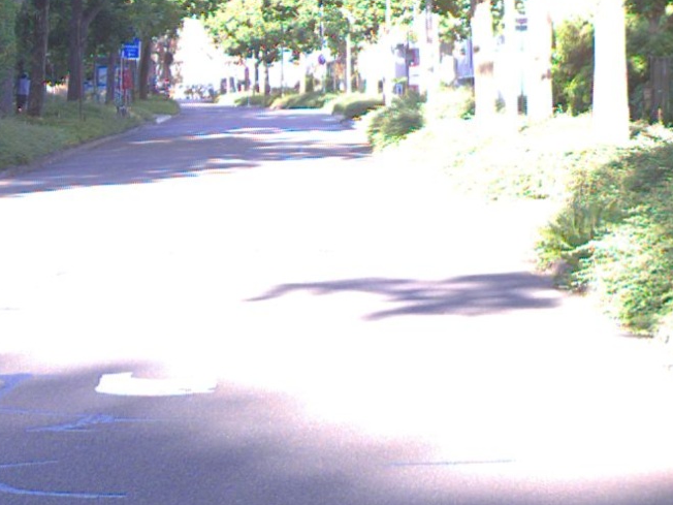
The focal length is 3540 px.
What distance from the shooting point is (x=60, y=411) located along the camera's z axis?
51.5 feet

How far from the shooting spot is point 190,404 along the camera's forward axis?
16101mm

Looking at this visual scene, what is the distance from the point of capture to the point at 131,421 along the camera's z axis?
15.3 meters

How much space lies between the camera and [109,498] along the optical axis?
1257 cm

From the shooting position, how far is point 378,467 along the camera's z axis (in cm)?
1349

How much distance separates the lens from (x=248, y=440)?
14.5m

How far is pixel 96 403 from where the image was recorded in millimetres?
16120

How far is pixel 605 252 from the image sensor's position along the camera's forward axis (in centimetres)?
2577
